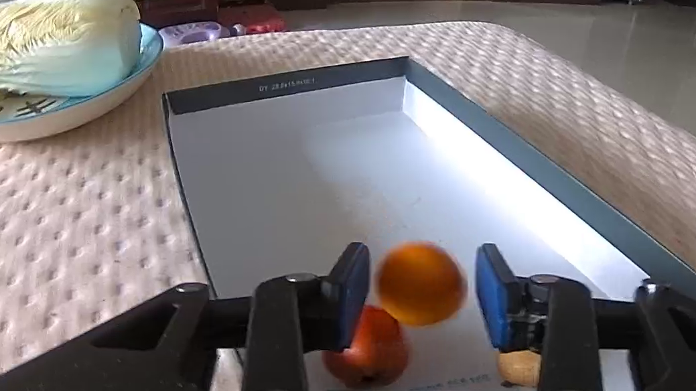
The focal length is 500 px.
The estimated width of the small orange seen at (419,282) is 27 mm.
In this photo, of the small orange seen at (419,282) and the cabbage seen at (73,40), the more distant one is the cabbage.
